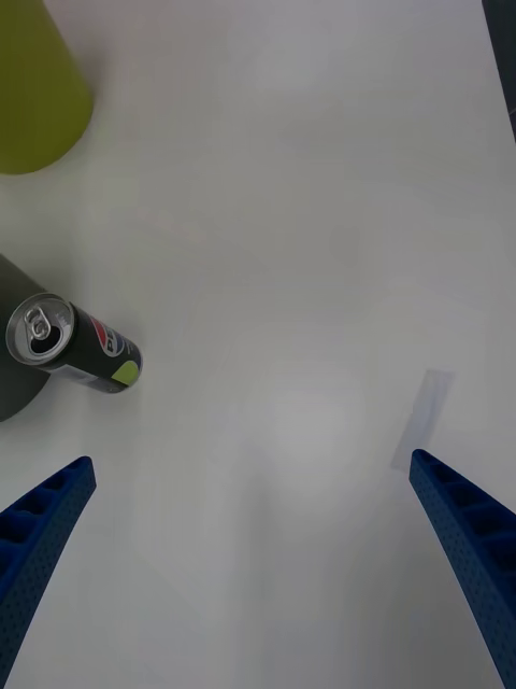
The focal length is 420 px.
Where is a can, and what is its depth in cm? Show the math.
Location: (53, 334)
Endpoints: (61, 373), (89, 316)
Apparent size = √((89 - 61)² + (373 - 316)²) = 64 px
True size ≈ 4.6 cm
Distance from the camera = focal length × true size / apparent size = 420 × 4.6 / 64 = 30.2 cm
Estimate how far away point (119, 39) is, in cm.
51.6
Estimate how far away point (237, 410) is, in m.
0.354
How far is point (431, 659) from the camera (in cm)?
28.1
